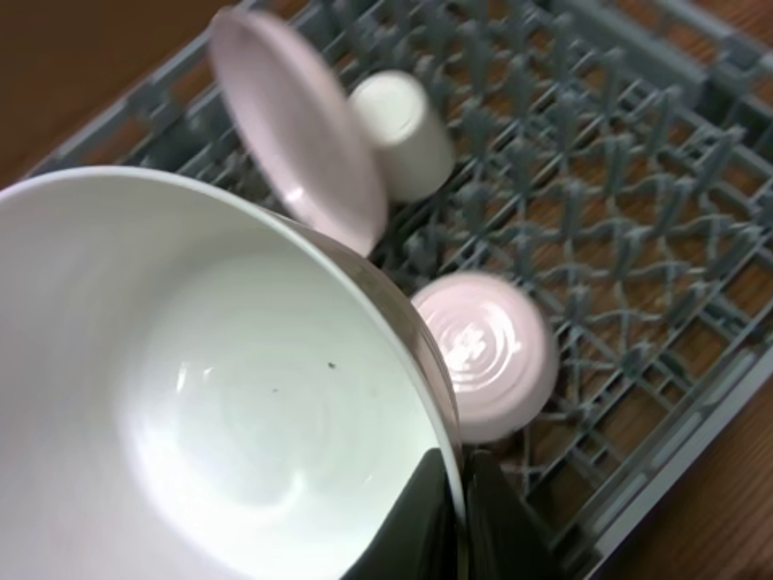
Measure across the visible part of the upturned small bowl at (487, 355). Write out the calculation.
True size ≈ 10.8 cm
Opposite edges: (466, 271), (522, 427)
Size in pixels = √((522 - 466)² + (427 - 271)²) = 166 px
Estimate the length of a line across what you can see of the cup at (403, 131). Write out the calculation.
True size ≈ 9.9 cm
Opposite edges: (379, 73), (430, 193)
Size in pixels = √((430 - 379)² + (193 - 73)²) = 130 px
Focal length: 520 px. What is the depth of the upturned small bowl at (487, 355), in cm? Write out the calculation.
Distance = focal length × true size / size in pixels = 520 × 10.8 / 166 = 33.8 cm
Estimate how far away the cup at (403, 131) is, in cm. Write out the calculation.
Distance = focal length × true size / size in pixels = 520 × 9.9 / 130 = 39.6 cm
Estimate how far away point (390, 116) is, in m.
0.369
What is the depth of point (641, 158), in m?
0.457
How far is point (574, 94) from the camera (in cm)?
48.1
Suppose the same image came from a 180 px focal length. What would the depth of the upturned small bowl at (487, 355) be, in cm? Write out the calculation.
Distance = focal length × true size / size in pixels = 180 × 10.8 / 166 = 11.7 cm
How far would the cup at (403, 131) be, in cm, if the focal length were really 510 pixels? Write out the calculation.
Distance = focal length × true size / size in pixels = 510 × 9.9 / 130 = 38.8 cm
